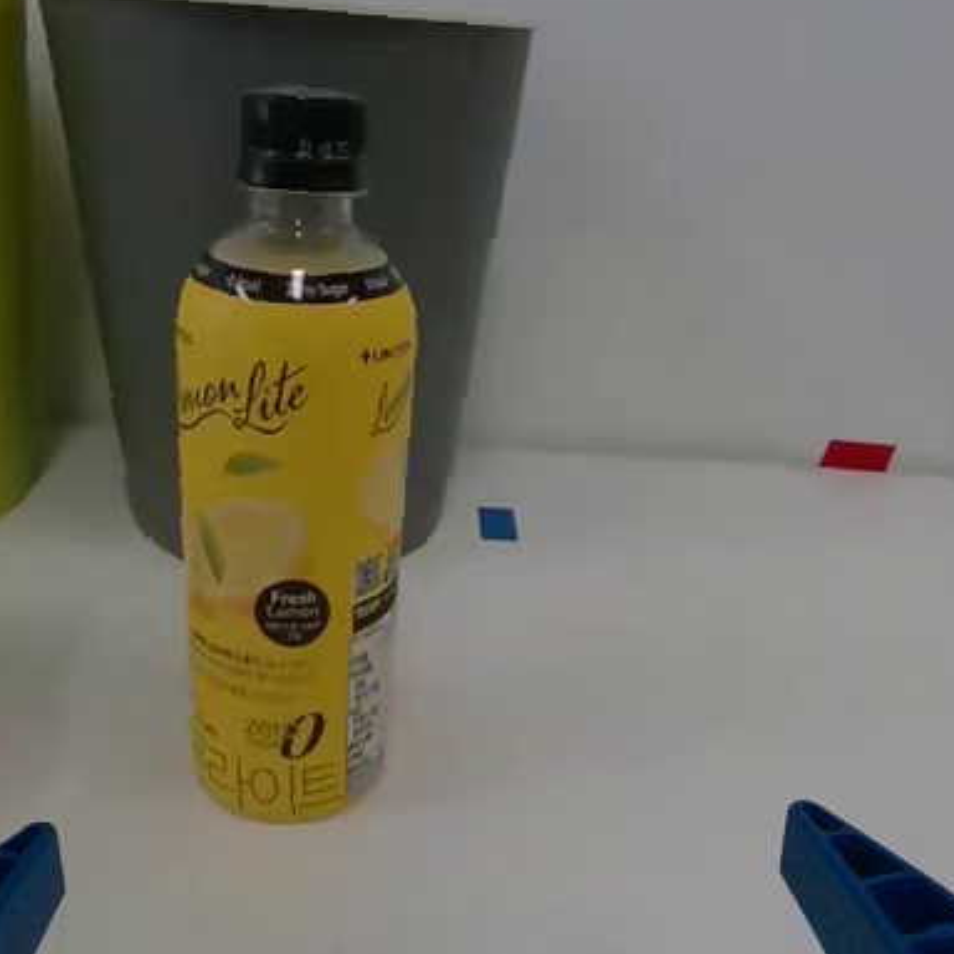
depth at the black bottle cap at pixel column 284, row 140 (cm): 22.4
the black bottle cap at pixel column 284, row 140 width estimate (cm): 2.9
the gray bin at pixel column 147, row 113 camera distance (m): 0.336
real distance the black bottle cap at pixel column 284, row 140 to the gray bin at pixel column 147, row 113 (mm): 141
